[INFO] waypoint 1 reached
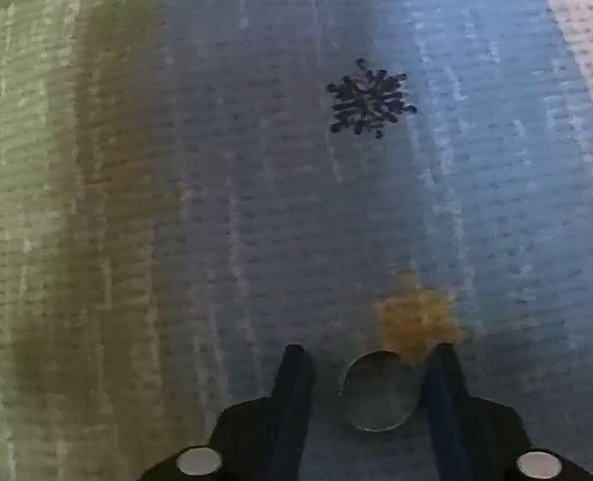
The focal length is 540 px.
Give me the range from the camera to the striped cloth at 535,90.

5.1 inches.

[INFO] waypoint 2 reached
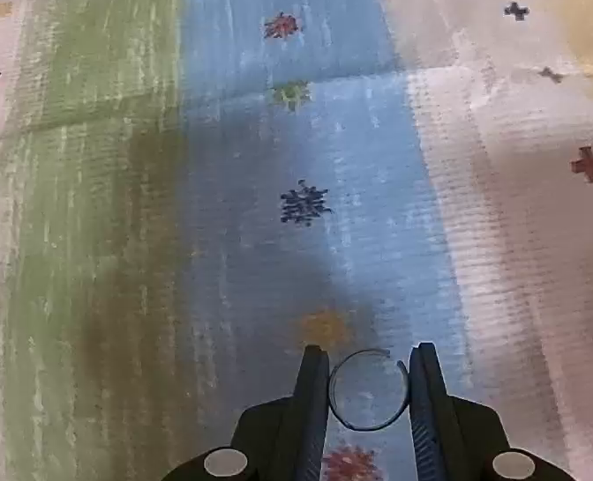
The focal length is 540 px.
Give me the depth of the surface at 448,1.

11.5 inches.

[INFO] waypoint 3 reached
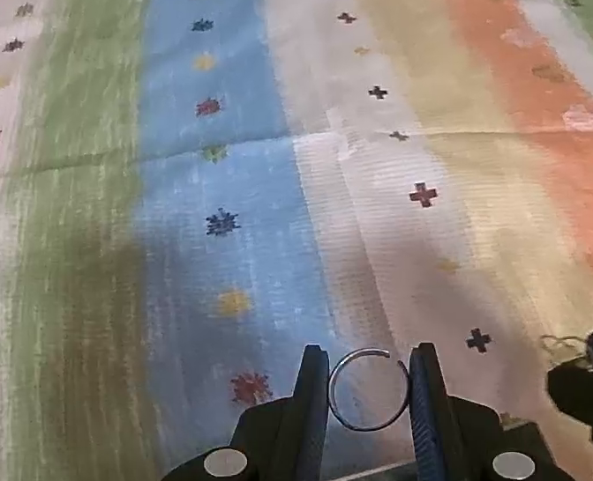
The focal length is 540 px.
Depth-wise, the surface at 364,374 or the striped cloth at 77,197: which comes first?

The surface at 364,374.

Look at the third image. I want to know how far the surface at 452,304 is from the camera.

13.2 inches.

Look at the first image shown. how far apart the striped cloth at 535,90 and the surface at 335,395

3.7 inches.

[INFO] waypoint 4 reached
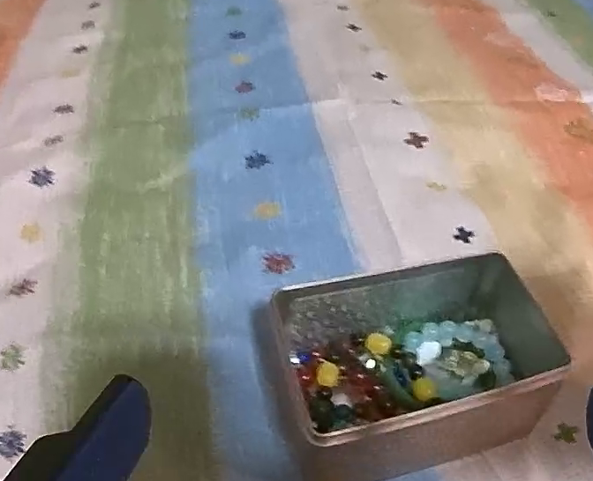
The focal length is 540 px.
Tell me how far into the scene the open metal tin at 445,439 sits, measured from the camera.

10.0 inches.

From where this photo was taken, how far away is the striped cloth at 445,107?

20.2 inches.

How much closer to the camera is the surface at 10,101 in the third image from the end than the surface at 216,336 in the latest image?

2.3 inches.

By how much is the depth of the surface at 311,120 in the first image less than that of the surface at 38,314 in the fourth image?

8.0 inches.

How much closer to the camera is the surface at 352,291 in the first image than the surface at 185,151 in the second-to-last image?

10.6 inches.

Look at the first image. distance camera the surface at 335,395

4.7 inches.

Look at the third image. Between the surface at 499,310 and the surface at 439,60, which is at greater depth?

The surface at 439,60.

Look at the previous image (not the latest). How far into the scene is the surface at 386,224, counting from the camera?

14.5 inches.

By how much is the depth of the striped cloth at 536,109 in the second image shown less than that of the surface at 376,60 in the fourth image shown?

12.5 inches.

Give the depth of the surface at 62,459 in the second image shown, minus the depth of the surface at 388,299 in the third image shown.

-5.5 inches.

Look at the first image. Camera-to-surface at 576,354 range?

4.6 inches.

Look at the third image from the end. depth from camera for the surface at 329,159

9.9 inches.

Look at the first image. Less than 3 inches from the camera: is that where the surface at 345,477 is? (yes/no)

No.

